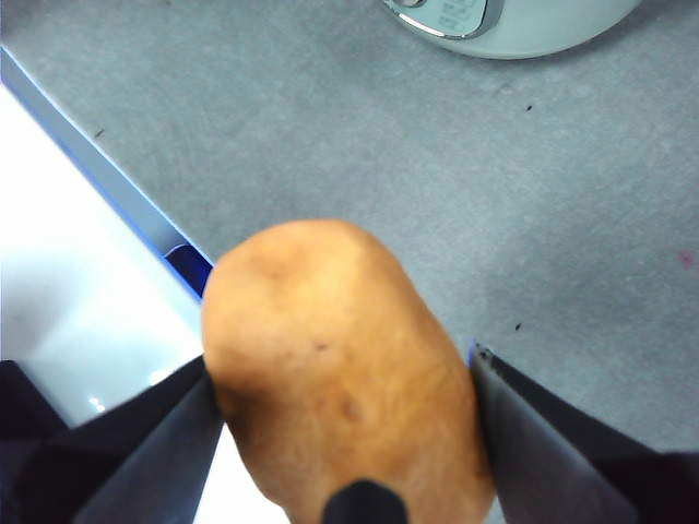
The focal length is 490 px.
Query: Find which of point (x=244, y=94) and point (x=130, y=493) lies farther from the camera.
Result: point (x=244, y=94)
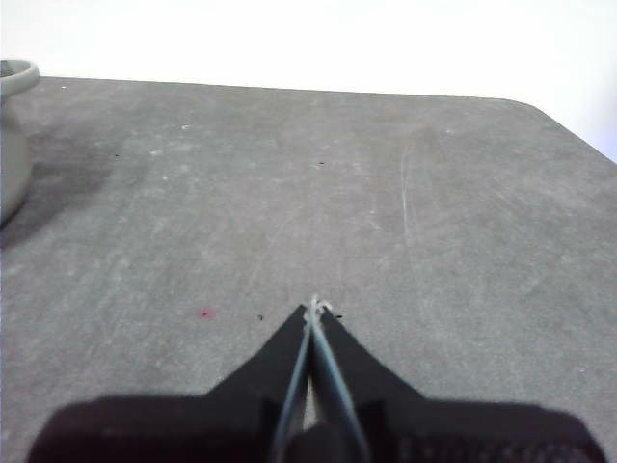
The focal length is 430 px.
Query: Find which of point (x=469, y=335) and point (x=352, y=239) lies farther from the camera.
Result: point (x=352, y=239)
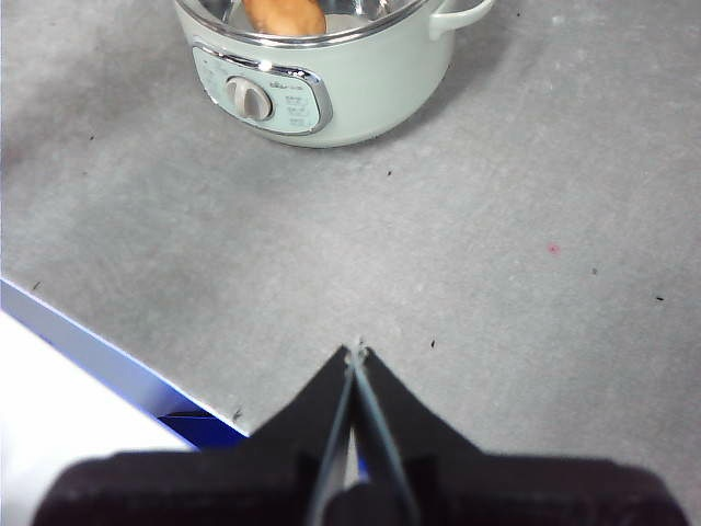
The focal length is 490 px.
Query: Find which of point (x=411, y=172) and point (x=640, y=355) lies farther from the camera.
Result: point (x=411, y=172)
